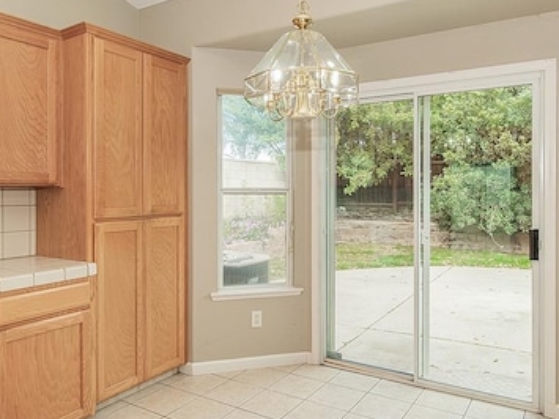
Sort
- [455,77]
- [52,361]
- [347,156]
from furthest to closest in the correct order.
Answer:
[347,156]
[455,77]
[52,361]

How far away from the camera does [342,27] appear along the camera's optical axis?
10.1 feet

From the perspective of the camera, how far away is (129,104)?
3.08 meters

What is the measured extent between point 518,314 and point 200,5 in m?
3.07

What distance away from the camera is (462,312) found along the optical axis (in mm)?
3288

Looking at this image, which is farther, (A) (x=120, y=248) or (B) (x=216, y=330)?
(B) (x=216, y=330)

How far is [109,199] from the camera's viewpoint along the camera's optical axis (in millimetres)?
2968

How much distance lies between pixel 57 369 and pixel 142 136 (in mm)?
1476

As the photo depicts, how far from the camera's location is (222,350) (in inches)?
143

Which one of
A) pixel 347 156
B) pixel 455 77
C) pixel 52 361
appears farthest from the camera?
pixel 347 156

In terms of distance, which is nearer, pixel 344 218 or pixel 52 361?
pixel 52 361

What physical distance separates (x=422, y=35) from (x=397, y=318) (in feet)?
6.70

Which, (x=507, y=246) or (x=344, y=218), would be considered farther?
(x=344, y=218)

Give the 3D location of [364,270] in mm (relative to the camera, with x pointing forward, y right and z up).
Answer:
(3648, 656, -462)

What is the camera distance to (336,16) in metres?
2.90

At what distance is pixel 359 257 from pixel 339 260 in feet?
0.57

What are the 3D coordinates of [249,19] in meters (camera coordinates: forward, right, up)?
(3.23, -0.20, 1.30)

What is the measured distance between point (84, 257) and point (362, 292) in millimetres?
2005

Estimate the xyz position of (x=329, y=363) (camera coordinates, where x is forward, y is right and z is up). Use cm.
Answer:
(374, 40, -119)

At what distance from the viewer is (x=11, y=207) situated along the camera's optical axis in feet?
10.0

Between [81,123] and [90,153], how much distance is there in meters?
0.19

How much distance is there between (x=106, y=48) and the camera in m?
2.91

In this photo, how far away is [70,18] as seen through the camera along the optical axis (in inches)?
129
